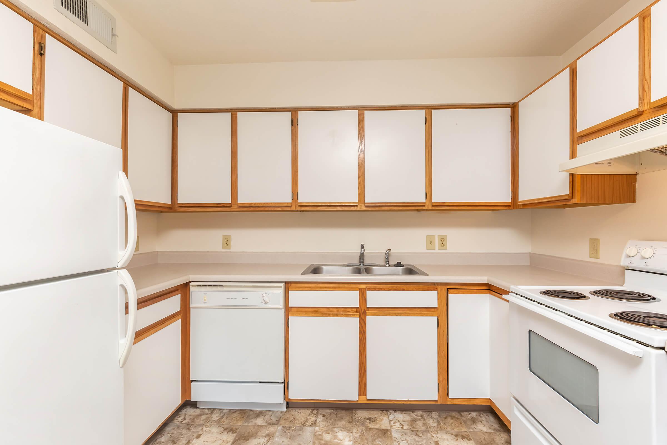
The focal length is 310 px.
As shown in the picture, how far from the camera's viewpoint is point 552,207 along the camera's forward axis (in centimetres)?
209

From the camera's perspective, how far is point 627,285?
59.3 inches

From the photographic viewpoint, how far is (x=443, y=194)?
7.27ft

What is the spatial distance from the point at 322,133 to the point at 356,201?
55cm

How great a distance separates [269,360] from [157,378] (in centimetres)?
62

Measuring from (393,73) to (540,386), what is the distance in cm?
206

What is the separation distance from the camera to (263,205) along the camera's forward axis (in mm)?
2285

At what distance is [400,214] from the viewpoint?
2.52 m

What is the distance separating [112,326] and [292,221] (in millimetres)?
1613

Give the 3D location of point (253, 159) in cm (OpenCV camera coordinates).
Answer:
(-59, -46, 228)

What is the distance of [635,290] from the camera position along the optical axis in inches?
57.6

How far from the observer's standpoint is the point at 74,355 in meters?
0.87

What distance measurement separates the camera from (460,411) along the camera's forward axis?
2.00 meters

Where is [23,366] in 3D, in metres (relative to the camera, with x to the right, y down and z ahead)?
(-0.73, 0.34, 0.73)

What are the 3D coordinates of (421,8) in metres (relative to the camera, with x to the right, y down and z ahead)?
(0.49, -1.19, 1.74)

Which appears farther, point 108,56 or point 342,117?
point 342,117

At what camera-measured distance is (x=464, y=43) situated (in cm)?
208

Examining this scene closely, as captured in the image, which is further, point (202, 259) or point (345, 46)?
point (202, 259)

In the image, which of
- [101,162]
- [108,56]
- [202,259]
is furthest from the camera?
[202,259]

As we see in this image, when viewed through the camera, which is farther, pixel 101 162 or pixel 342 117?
pixel 342 117

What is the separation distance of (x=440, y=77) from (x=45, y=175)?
230 centimetres

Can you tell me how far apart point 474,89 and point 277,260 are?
6.43 ft

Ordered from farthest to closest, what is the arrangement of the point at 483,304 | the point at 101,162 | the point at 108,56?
the point at 483,304
the point at 108,56
the point at 101,162
